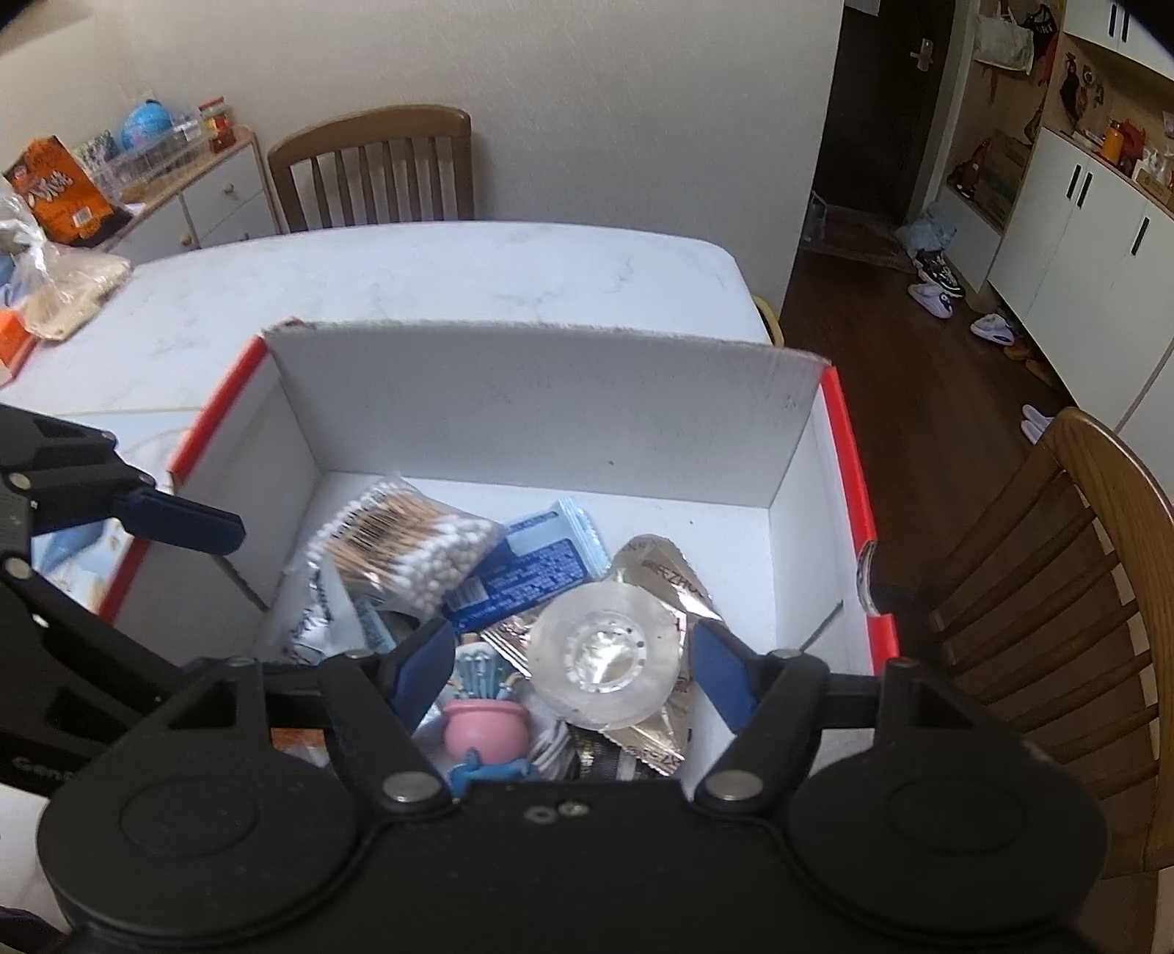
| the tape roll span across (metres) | 0.06 |
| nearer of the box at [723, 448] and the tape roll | tape roll |
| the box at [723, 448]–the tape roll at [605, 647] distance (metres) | 0.13 |
